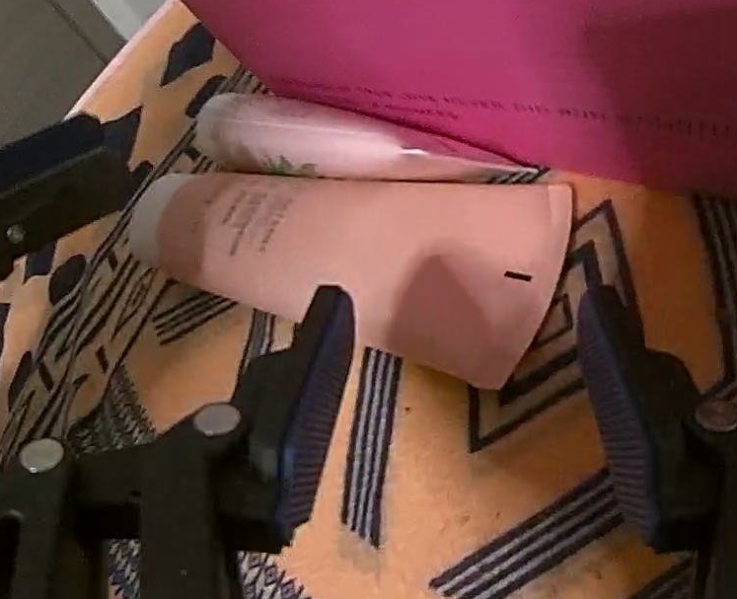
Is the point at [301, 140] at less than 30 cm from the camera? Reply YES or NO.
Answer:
YES
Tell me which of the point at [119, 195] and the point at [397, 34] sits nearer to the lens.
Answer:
point at [397, 34]
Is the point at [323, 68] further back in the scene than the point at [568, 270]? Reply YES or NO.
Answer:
YES
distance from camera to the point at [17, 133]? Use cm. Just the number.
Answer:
123
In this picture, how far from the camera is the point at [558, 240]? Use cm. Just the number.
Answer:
15
